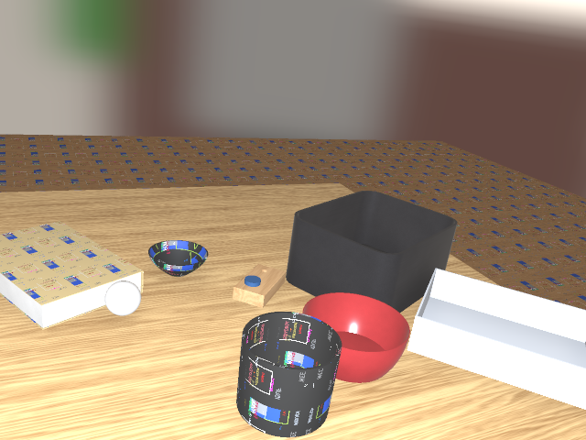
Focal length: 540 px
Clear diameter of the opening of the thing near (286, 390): 10 cm
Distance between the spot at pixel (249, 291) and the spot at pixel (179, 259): 15 cm
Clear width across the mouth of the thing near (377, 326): 13 cm
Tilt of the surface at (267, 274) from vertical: 87 degrees
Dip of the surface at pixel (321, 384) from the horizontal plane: 89 degrees
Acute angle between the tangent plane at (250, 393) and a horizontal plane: 89 degrees
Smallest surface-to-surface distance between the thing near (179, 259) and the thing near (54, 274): 3 cm
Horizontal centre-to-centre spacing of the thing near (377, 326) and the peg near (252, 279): 19 cm
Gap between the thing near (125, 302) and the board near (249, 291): 13 cm
